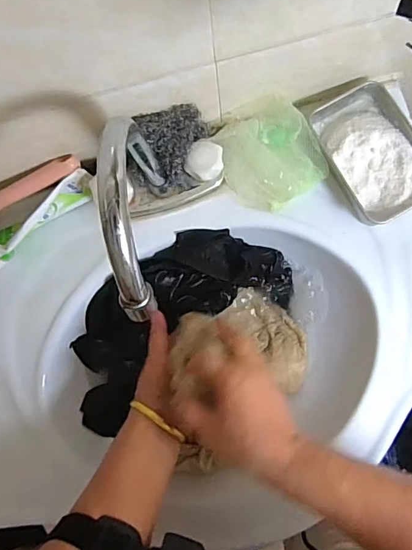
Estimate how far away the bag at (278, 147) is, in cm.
51.1
